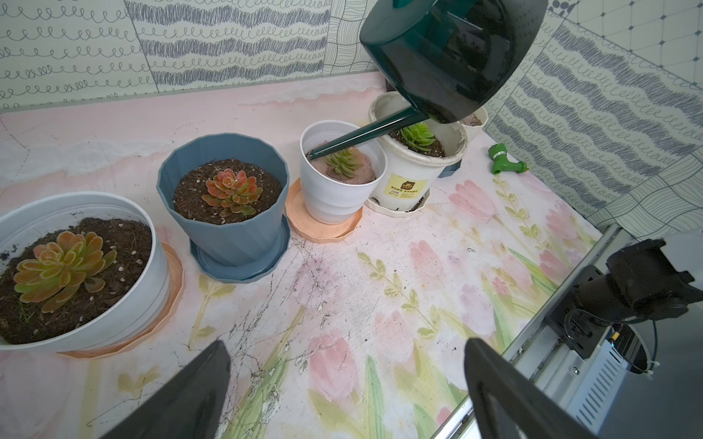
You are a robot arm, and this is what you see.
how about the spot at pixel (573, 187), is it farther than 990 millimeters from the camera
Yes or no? No.
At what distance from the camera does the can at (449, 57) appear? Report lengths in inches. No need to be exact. 9 inches.
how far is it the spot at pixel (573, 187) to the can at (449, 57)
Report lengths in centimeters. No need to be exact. 66 centimeters.
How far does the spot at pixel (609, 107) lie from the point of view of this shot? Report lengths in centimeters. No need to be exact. 55 centimeters.
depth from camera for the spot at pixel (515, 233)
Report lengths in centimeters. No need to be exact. 51 centimeters.
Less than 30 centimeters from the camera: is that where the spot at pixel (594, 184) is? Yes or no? No.
